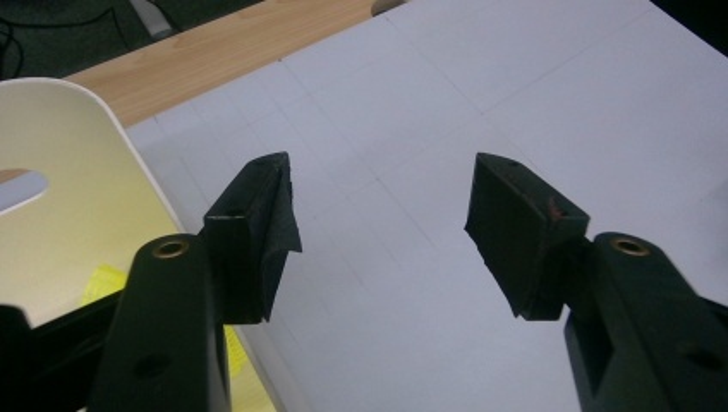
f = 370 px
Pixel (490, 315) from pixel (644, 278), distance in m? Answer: 0.214 m.
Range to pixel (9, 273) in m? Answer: 0.204 m.
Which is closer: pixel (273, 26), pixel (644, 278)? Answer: Pixel (644, 278).
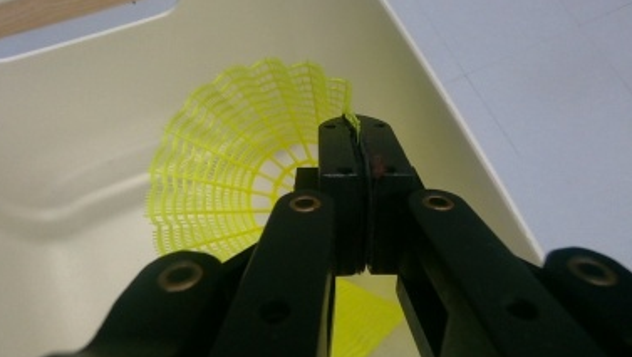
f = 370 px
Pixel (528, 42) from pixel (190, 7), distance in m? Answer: 0.260 m.
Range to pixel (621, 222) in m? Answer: 0.246 m.
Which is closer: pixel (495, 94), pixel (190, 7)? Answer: Pixel (190, 7).
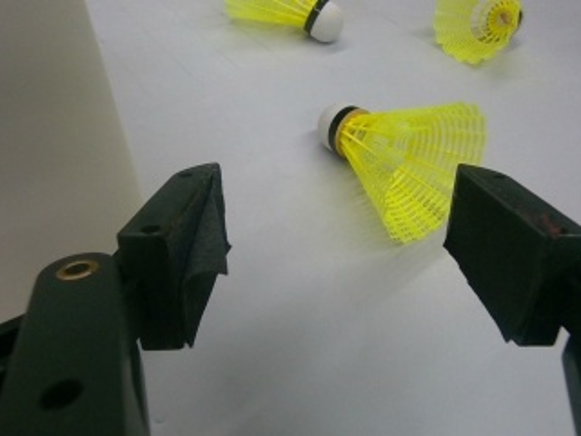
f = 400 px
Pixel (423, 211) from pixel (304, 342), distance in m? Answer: 0.084 m.
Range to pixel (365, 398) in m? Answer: 0.138 m.
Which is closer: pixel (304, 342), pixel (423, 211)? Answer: Pixel (304, 342).
